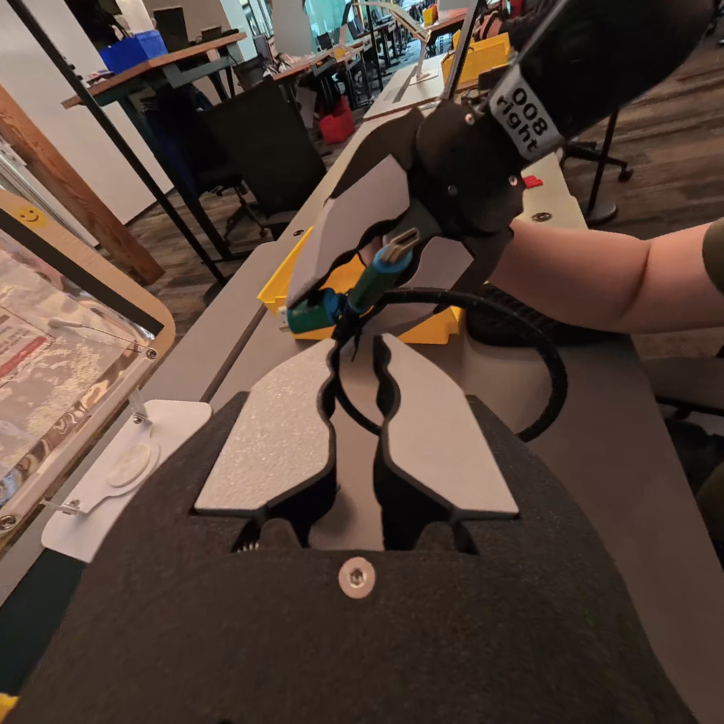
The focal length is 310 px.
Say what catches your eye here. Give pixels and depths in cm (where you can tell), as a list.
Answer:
- grey table (590, 511)
- white bracket plate (124, 471): 43.4 cm
- black braided HDMI cable (559, 379)
- yellow bin (278, 290)
- stand (52, 351): 31.8 cm

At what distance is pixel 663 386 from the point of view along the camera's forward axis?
0.431m

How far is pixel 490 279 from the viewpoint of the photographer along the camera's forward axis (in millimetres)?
326

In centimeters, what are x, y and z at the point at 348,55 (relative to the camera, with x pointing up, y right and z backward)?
(400.7, -16.8, -401.8)

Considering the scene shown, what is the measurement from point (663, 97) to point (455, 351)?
3.534m

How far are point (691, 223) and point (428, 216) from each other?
2.036 m

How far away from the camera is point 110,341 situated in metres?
0.358

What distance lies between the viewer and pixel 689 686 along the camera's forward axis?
0.656 ft

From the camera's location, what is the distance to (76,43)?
3.815 meters

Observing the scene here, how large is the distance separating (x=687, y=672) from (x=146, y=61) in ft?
8.626

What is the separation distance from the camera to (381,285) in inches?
4.83

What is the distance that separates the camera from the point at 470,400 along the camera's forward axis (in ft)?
0.306

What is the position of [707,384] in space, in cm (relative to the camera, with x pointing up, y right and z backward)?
(-3.0, 46.6, -41.7)

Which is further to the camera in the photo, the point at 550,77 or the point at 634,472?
the point at 634,472

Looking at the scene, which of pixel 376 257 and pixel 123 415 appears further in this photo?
pixel 123 415

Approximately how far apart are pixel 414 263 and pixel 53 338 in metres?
0.384

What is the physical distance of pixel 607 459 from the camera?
11.66 inches

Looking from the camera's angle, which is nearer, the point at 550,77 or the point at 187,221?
the point at 550,77
